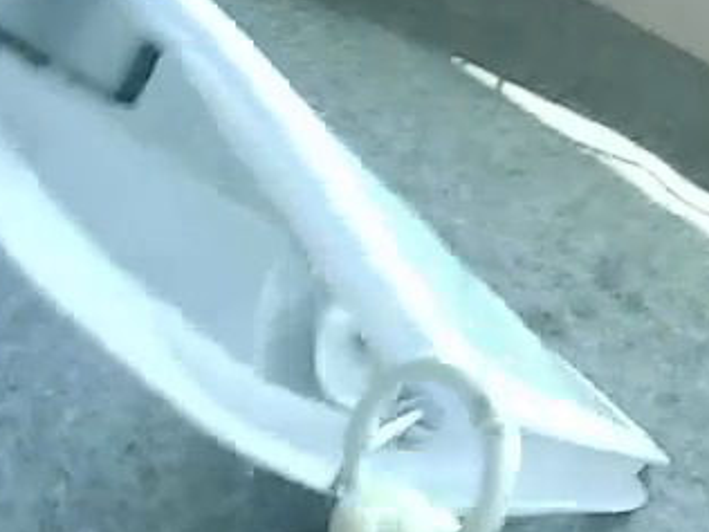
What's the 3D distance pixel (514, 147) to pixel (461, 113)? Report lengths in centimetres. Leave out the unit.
3.3
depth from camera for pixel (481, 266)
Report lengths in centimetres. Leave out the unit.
37.4
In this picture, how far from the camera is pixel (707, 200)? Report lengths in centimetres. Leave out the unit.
41.3
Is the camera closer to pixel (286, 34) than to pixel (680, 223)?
no
